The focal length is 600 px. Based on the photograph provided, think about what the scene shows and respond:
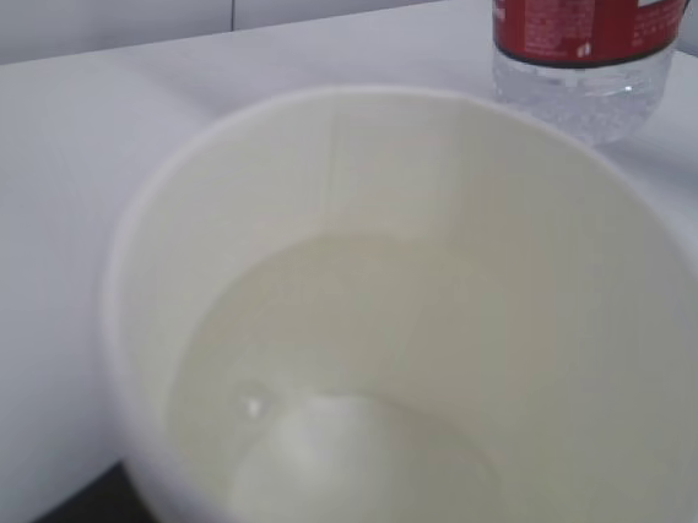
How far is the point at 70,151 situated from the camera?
0.26 m

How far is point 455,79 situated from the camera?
15.69 inches

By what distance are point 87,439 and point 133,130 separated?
0.555 feet

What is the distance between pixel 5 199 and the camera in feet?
0.74

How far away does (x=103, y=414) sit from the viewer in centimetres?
16.0

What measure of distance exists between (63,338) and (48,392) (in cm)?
2.0

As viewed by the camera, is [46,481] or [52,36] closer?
[46,481]

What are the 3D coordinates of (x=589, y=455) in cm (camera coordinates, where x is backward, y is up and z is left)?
(-9.1, -2.9, -3.6)

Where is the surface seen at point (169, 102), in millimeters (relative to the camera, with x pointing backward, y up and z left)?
(-308, 81, 91)

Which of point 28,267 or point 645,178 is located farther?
point 645,178

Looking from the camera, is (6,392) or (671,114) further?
(671,114)

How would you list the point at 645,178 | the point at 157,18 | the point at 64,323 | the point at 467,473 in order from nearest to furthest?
the point at 467,473 < the point at 64,323 < the point at 645,178 < the point at 157,18

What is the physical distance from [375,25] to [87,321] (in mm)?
353

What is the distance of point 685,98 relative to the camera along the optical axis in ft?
1.45

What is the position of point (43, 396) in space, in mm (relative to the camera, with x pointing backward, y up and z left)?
(-161, -35, 80)

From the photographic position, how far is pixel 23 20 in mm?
314

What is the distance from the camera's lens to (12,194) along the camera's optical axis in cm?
22.8

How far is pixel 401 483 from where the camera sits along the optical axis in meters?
0.14

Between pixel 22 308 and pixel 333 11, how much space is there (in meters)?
0.36

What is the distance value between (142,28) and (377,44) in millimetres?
157

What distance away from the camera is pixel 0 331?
0.577 ft

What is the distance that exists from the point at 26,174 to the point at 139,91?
92 mm

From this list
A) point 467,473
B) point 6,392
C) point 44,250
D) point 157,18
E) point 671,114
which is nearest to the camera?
point 467,473
